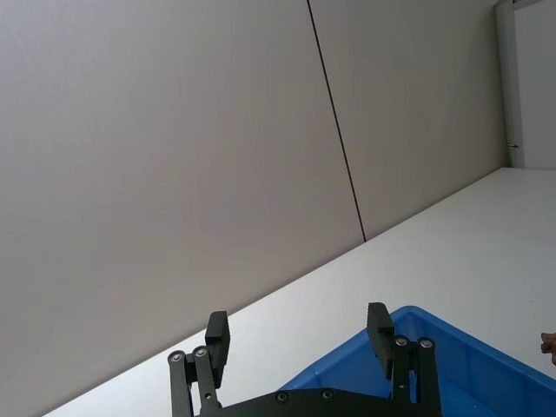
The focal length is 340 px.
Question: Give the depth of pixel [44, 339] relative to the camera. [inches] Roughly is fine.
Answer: ~17in

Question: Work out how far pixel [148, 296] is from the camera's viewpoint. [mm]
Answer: ~489mm

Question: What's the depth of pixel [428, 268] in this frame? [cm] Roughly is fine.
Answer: ~52cm

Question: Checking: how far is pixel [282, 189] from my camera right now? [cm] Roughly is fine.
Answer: ~56cm

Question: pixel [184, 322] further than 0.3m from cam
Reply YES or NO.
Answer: YES

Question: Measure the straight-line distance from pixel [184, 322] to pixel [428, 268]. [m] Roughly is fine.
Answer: ~0.38m

